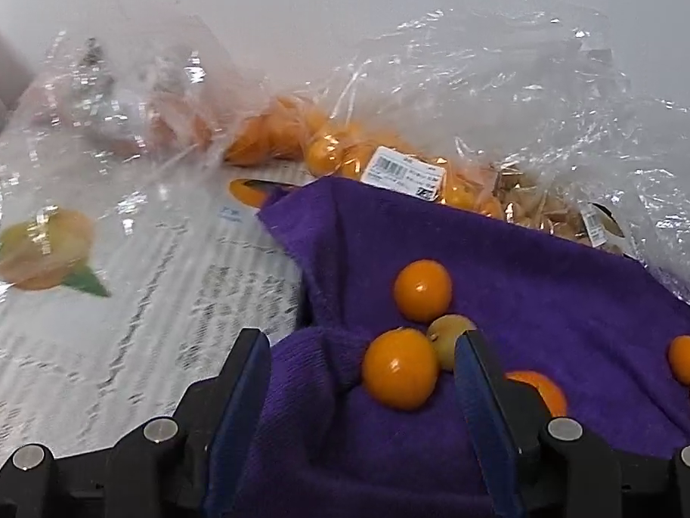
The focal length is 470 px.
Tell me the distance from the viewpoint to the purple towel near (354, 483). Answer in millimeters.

125 millimeters

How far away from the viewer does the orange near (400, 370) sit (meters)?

0.180 meters

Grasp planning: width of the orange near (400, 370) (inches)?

1.3 inches

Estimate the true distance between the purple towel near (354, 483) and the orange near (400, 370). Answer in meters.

0.061 meters

